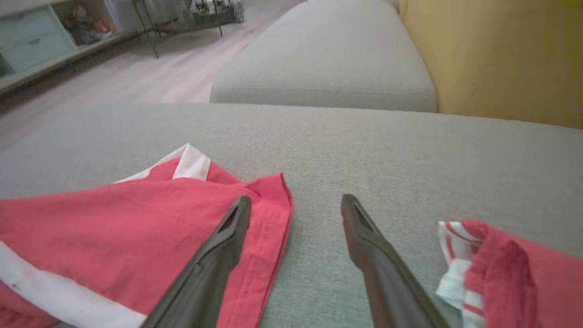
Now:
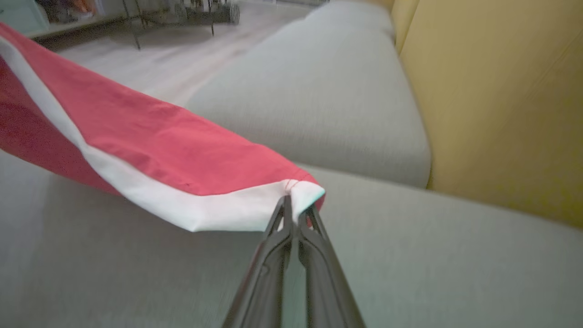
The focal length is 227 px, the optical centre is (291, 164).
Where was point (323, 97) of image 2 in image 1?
[331, 57]
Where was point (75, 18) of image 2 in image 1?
[98, 38]
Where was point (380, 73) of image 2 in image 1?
[383, 33]
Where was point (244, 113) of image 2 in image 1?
[265, 78]
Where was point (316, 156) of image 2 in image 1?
[331, 105]
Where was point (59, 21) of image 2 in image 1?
[85, 43]
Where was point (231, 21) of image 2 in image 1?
[236, 19]
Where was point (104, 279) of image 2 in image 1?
hidden
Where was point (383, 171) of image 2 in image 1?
[392, 110]
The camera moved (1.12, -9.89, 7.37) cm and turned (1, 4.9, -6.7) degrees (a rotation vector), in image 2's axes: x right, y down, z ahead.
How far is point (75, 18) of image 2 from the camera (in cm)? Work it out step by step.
Same point in image 1: (98, 38)
Lens distortion: too large to triangulate
Estimated depth ≈ 158.2 cm
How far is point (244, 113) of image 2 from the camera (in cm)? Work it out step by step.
Same point in image 1: (265, 78)
Lens distortion: small
With the camera's turn undone = (265, 78) rotated by (-1, -4.9, 6.7) degrees = (255, 78)
Disparity in y = 78 - 113 = -35 px
Pixels from centre = 78 - 164 = -86 px
Depth = (focal length · move down - pixels from centre · move ahead) / disparity = (227 · (-9.89) - (-86) · 7.37) / (-35) = (-2245.03 - (-633.82)) / (-35) = -1611.21 / (-35) = 46.0 cm
